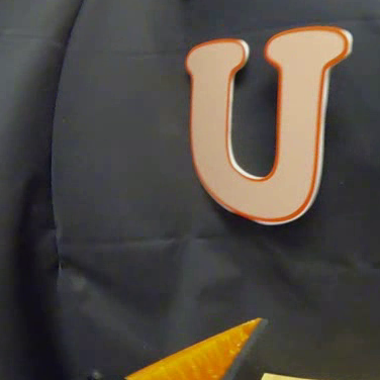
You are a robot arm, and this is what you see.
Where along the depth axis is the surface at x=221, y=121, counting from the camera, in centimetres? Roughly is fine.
Approx. 46 centimetres
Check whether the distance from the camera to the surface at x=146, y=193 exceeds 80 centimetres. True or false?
False
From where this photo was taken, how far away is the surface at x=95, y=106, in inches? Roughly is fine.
Approx. 20 inches
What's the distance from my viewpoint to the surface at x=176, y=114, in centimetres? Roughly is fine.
Approx. 51 centimetres
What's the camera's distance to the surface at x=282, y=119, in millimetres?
Approx. 386 millimetres
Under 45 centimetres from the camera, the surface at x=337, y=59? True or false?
True
